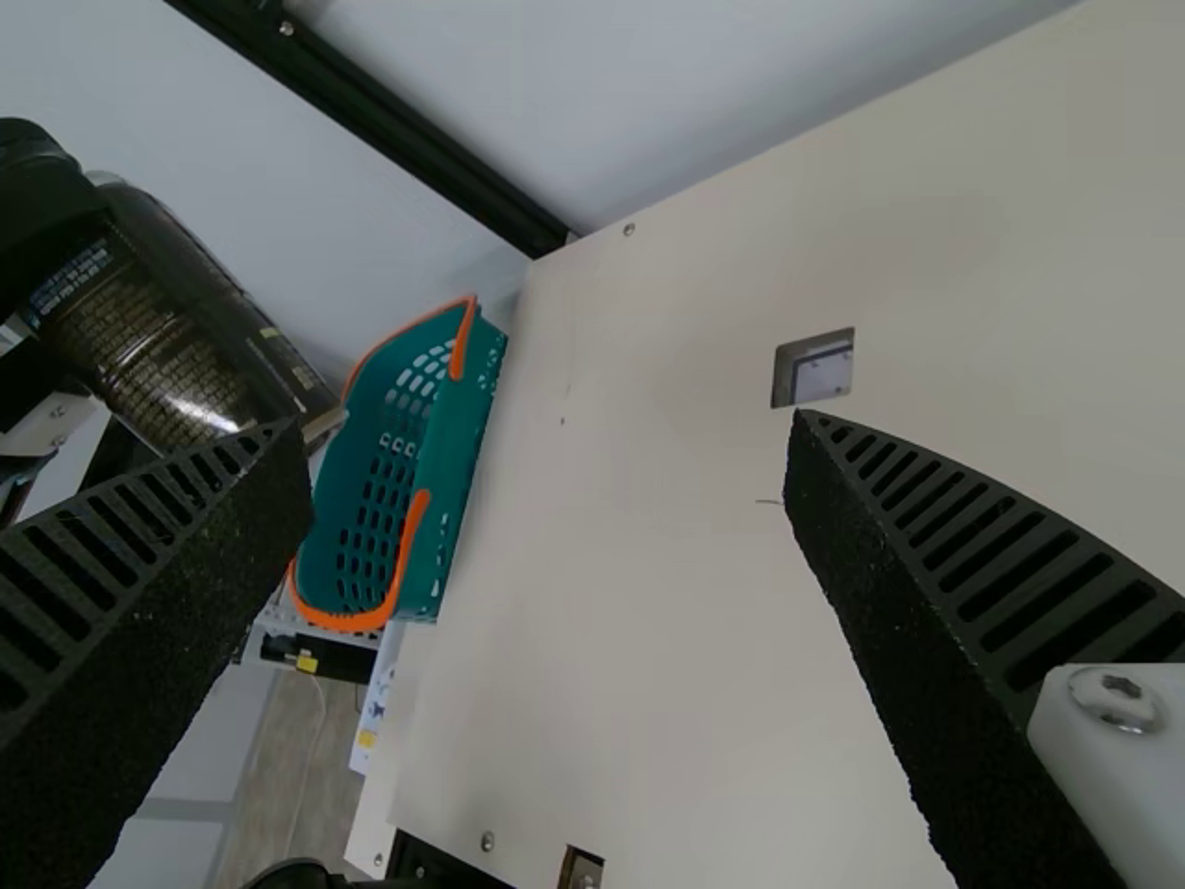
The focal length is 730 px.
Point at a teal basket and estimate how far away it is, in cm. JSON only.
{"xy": [382, 447], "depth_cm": 96.1}
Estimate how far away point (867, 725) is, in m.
0.390
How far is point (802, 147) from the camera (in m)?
0.590
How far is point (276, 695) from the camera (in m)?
2.722
